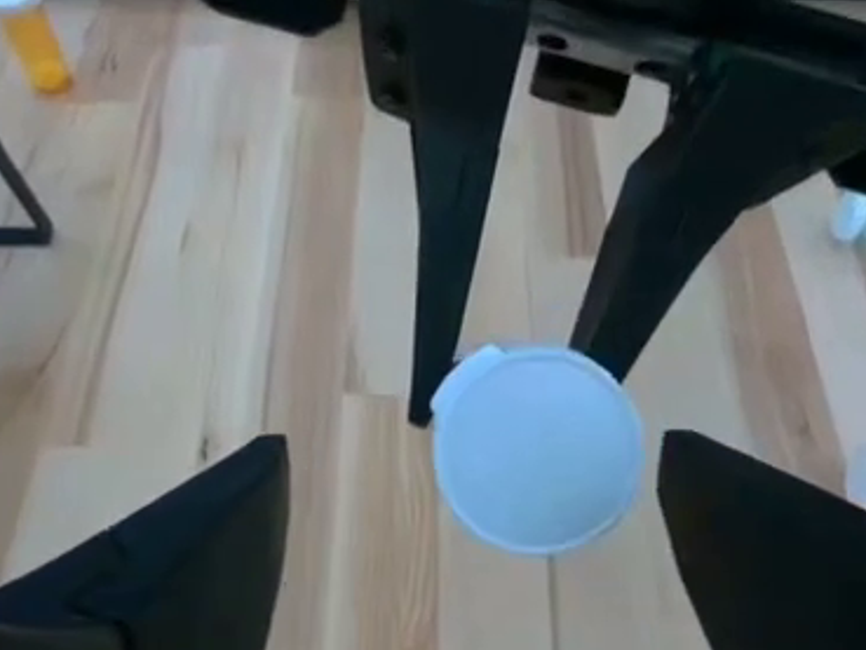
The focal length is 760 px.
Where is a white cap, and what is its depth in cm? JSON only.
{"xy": [538, 447], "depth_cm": 9.4}
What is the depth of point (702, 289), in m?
0.38
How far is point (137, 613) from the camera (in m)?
0.06
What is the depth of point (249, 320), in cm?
36.6
